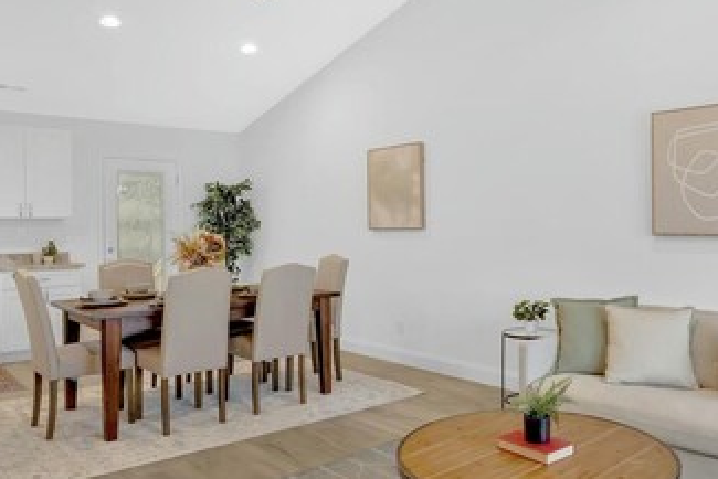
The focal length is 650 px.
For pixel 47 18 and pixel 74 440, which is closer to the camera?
pixel 74 440

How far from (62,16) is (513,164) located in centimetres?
368

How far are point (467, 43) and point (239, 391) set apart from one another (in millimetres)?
3302

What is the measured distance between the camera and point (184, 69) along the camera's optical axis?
21.7 feet

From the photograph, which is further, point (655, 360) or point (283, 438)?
point (283, 438)

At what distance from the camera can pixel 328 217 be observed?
6.91 metres

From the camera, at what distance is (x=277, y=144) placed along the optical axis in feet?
25.4

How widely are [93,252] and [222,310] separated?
12.5 feet

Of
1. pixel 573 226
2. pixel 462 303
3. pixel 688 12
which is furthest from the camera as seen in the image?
pixel 462 303

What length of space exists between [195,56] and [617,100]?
13.0 feet

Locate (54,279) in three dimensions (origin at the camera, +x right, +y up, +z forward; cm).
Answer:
(-294, -40, 688)

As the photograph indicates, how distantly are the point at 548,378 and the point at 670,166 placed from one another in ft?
5.06

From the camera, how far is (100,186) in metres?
7.59

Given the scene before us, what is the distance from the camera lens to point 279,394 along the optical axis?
510cm

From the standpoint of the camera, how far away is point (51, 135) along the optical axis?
278 inches

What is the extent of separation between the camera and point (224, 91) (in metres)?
7.23

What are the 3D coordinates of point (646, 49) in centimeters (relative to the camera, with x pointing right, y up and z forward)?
(186, 122, 403)

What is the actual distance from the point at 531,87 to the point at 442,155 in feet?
3.35

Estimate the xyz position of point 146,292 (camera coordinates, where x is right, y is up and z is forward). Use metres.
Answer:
(-1.44, -0.37, 4.79)

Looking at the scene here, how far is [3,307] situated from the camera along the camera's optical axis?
6.52m

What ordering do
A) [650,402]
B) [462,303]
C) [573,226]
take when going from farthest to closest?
1. [462,303]
2. [573,226]
3. [650,402]

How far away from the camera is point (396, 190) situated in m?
5.93

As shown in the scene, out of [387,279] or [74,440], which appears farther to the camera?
[387,279]
